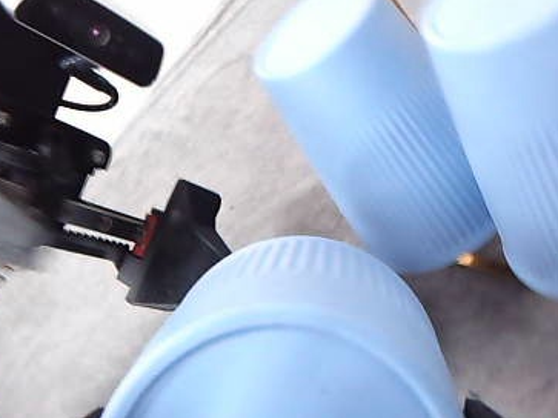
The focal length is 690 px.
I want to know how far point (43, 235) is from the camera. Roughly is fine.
Around 236 millimeters.
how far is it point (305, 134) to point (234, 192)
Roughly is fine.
Around 259 millimeters.
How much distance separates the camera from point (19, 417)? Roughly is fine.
Around 581 millimeters.
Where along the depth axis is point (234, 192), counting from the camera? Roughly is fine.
Around 544 millimeters.
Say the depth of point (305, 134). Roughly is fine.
Around 290 millimeters.
